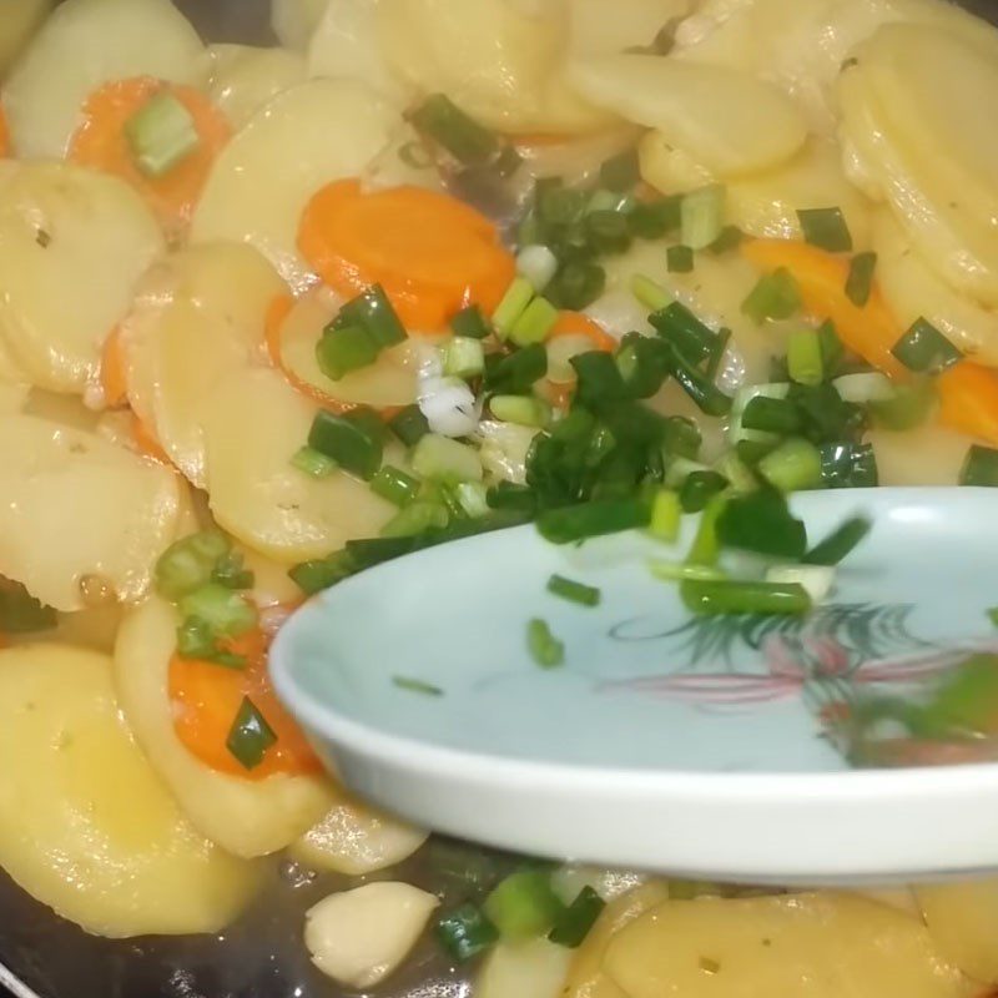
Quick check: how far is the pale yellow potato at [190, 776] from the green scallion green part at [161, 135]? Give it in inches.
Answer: roughly 4.7 inches
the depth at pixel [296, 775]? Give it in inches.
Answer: roughly 12.2 inches
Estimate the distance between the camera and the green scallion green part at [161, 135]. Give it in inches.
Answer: roughly 13.6 inches
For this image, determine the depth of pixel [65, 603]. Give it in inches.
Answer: roughly 12.7 inches
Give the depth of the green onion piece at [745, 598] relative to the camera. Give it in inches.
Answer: roughly 11.3 inches
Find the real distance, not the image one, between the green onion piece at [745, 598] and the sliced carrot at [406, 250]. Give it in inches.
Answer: roughly 3.6 inches
